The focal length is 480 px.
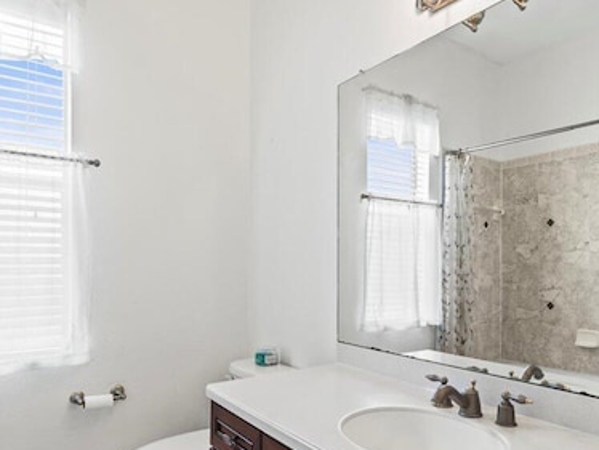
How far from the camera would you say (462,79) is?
4.92ft

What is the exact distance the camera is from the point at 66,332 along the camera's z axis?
2.14 meters

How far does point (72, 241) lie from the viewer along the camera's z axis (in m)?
2.16

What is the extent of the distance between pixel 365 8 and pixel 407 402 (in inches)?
57.2

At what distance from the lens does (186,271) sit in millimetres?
2470

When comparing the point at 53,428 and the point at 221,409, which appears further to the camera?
the point at 53,428

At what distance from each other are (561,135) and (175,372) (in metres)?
2.01

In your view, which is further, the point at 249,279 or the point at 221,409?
the point at 249,279

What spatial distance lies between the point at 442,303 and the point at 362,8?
118cm

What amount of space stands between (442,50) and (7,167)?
1.72m

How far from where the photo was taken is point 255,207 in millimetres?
2622

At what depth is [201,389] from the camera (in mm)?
2470

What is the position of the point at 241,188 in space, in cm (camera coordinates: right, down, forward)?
(-30, -19, 266)

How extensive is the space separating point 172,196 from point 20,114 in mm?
680

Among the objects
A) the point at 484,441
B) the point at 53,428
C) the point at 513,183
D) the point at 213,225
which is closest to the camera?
the point at 484,441

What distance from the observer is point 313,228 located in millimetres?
2141

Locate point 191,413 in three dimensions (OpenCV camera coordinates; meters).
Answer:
(-0.54, 0.96, 2.42)

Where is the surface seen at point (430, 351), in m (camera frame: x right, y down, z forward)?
(0.43, 0.41, 1.50)

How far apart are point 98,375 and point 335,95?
1.62 m

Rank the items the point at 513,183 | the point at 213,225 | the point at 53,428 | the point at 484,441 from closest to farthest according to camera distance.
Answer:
the point at 484,441
the point at 513,183
the point at 53,428
the point at 213,225

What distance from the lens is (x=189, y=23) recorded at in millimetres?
2585

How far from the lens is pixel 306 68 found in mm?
2246

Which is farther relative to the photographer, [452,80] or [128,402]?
[128,402]
